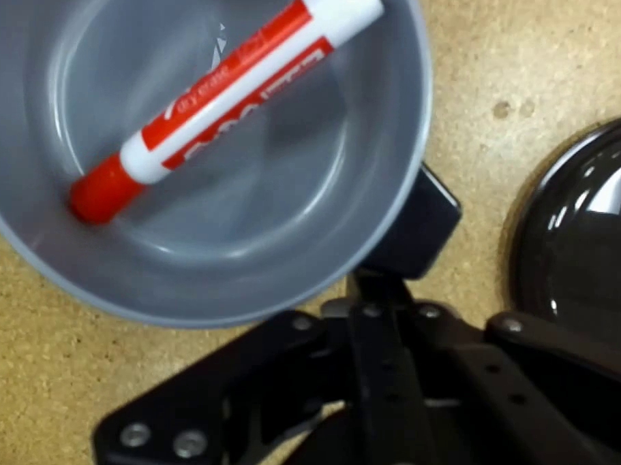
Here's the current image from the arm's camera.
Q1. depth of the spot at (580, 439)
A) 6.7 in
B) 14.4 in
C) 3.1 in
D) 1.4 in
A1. C) 3.1 in

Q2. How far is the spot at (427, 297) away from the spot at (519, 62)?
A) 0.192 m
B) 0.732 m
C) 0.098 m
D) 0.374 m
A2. C) 0.098 m

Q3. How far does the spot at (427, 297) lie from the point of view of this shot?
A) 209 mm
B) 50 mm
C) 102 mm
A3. A) 209 mm

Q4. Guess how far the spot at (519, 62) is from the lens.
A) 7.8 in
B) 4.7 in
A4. A) 7.8 in

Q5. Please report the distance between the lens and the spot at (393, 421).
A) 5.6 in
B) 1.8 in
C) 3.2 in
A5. C) 3.2 in

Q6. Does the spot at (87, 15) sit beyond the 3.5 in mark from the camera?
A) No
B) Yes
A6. B) Yes

